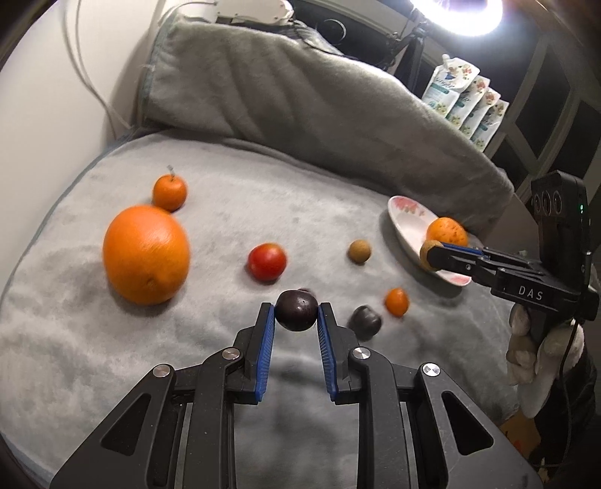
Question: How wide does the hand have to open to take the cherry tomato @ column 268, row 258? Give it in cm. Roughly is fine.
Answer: Approximately 3cm.

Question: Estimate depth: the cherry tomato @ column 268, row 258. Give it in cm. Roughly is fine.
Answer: Its depth is about 18cm.

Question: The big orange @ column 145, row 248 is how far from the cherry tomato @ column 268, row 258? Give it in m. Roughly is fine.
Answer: Roughly 0.10m in a straight line.

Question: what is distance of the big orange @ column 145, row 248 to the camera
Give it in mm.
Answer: I'd estimate 110mm.

